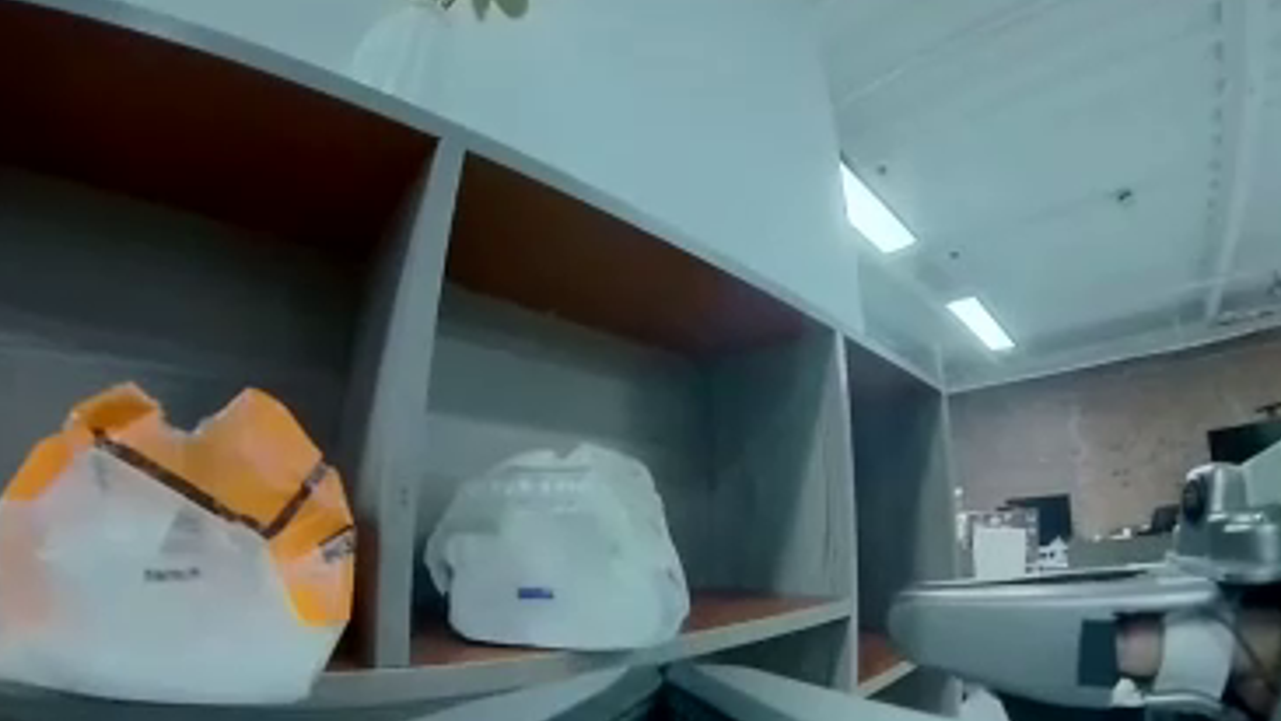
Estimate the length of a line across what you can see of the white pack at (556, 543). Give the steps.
True span ≈ 8.0 cm
Opposite edges: (556, 449), (556, 649)
Apparent span = 649 - 449 = 200 px
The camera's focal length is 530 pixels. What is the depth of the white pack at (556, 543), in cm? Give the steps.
Depth = focal length × true span / apparent span = 530 × 8.0 / 200 = 21.2 cm
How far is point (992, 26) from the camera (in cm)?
148.6
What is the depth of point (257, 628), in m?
0.118
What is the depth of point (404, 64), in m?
0.231
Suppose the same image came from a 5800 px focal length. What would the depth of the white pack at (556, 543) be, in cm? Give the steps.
Depth = focal length × true span / apparent span = 5800 × 8.0 / 200 = 232.0 cm
